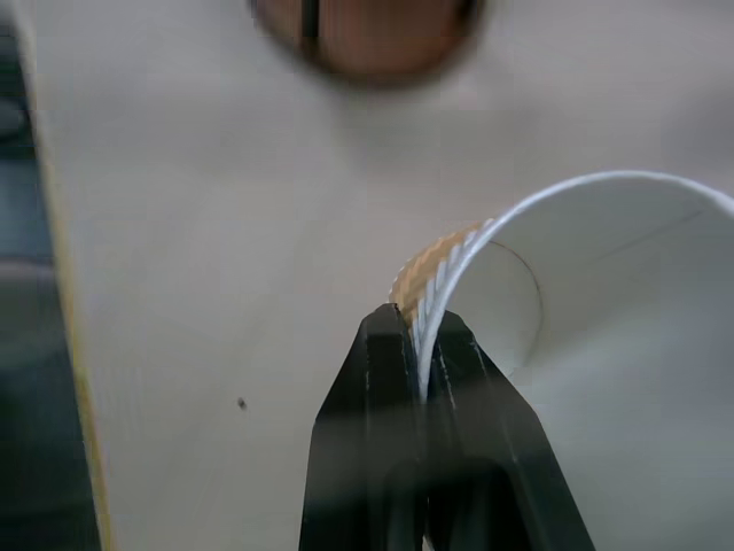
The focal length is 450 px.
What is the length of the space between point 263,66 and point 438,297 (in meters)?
0.148

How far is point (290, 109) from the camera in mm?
183

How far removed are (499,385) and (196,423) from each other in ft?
0.465

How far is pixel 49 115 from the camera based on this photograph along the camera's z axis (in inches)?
6.72

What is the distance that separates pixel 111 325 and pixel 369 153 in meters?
0.121

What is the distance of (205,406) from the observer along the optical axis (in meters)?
0.173

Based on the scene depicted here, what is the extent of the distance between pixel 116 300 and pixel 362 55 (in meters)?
0.139

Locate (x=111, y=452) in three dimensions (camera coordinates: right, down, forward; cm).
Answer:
(-9.5, 6.7, 17.0)

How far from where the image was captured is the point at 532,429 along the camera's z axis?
0.203 ft

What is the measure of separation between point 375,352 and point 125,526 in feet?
0.521

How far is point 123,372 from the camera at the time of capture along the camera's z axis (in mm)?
171

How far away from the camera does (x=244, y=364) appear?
0.577 feet

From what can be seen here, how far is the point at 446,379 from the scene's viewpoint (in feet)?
0.213

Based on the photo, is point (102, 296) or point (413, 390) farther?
point (102, 296)

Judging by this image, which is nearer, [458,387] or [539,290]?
[458,387]

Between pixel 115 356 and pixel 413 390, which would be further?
pixel 115 356

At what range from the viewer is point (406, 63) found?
191mm

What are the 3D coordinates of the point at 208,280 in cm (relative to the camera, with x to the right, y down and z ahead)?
(-6.0, 0.2, 17.6)

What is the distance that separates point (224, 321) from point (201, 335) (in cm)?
1.0

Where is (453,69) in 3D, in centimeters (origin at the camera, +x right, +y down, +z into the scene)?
(4.0, -8.9, 19.4)

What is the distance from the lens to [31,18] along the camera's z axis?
171mm
